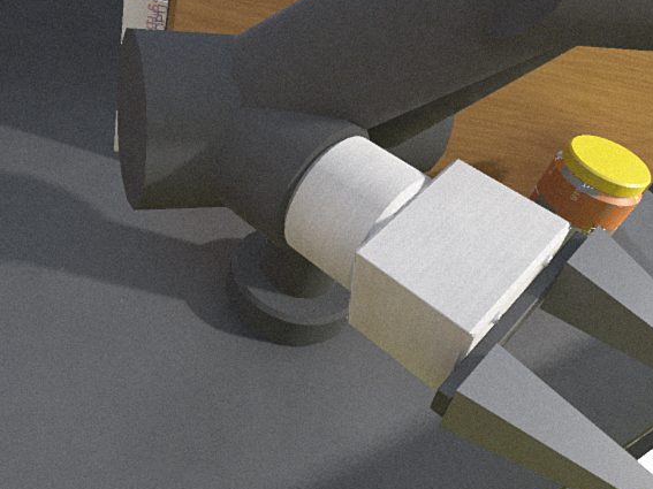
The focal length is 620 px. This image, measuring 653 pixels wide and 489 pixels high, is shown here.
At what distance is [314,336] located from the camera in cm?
51.1

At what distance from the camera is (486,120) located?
0.616m

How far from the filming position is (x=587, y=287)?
25.1 cm

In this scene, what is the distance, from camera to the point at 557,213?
0.598 metres

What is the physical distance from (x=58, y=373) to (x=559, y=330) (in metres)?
0.459

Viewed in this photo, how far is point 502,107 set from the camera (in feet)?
1.994

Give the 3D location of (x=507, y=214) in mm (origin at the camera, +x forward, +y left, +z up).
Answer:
(250, -69, 12)

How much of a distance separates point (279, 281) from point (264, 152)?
0.806 feet

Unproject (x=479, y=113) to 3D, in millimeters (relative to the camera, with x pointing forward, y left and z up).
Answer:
(610, -144, 125)

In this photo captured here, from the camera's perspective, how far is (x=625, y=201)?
579mm

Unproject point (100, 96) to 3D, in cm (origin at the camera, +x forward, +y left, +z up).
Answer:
(69.1, 25.9, 17.1)

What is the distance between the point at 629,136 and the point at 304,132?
1.601 feet

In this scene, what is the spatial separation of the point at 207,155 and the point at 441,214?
0.345ft

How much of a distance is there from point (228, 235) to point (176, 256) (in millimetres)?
60

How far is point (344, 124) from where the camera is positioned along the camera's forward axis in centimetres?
27.4

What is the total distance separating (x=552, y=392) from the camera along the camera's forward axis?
0.728 ft

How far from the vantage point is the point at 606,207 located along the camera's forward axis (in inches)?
22.72
